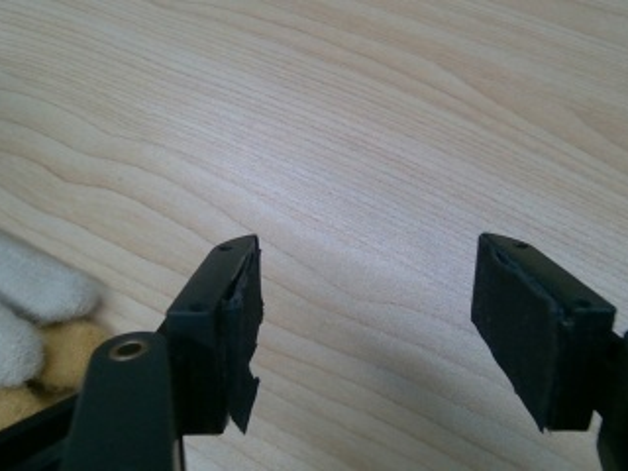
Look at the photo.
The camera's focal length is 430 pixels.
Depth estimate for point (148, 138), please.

18.8 centimetres.

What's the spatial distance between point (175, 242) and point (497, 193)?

12.6 centimetres.

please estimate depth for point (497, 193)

16.2 centimetres.

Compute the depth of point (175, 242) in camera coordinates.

16.6 centimetres.

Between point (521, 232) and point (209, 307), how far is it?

12.7 centimetres.

